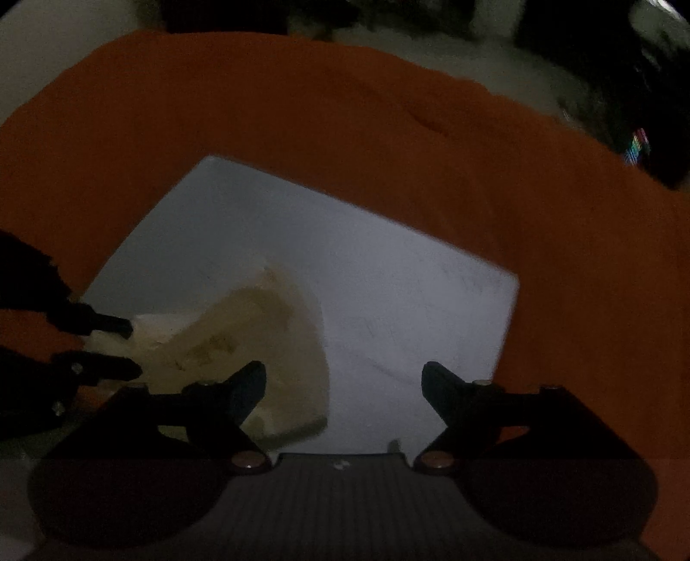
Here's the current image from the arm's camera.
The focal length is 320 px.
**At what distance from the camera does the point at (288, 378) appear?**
21.1 centimetres.

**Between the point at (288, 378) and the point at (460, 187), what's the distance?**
25.7 centimetres.

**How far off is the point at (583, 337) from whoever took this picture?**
23.3 centimetres.

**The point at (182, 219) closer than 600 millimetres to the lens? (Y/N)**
Y.

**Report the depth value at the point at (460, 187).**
31.5 centimetres.

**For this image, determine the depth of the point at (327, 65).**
44.3 centimetres.

